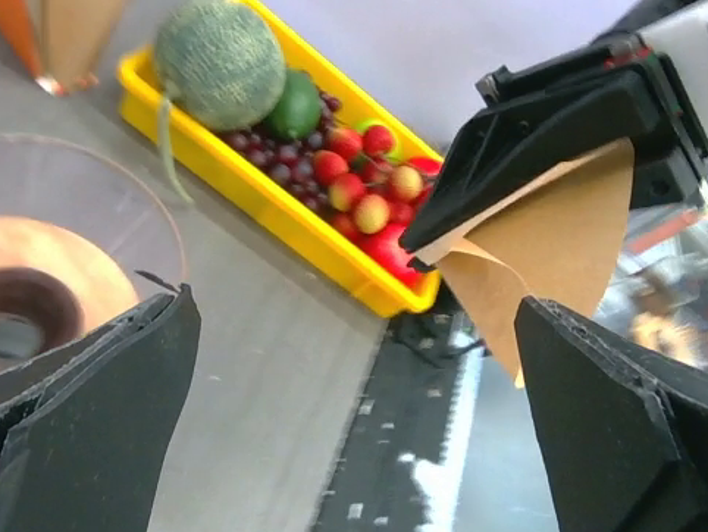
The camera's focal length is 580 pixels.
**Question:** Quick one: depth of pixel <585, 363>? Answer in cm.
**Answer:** 10.5 cm.

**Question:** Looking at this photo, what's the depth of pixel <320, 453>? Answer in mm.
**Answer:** 504 mm.

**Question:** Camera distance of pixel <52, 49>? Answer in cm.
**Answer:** 49.9 cm.

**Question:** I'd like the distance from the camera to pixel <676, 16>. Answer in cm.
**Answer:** 21.4 cm.

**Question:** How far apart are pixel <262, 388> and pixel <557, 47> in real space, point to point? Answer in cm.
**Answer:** 58.4 cm.

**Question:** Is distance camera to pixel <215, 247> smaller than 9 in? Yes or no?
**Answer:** No.

